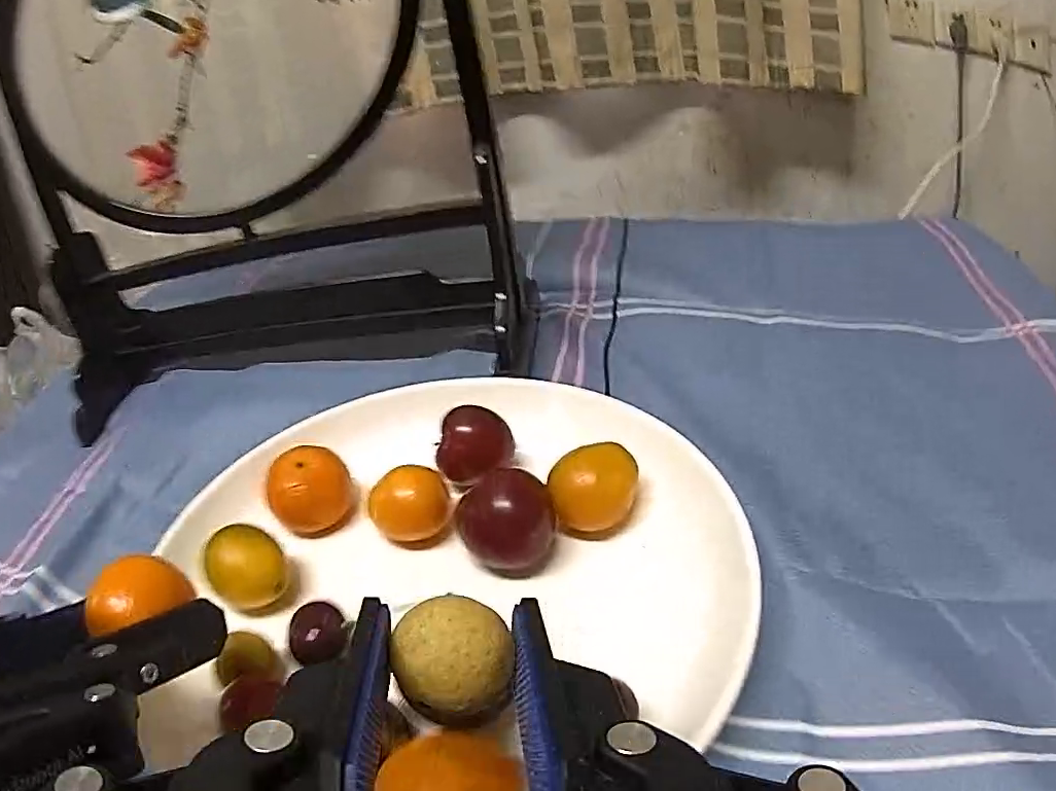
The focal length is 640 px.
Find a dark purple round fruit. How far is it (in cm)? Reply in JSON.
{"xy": [507, 520], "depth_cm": 24.6}
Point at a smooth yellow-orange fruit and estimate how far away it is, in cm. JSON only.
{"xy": [450, 790], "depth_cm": 15.5}
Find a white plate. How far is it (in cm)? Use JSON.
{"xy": [656, 604], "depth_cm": 23.5}
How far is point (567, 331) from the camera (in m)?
0.417
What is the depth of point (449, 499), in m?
0.278
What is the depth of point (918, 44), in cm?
62.5
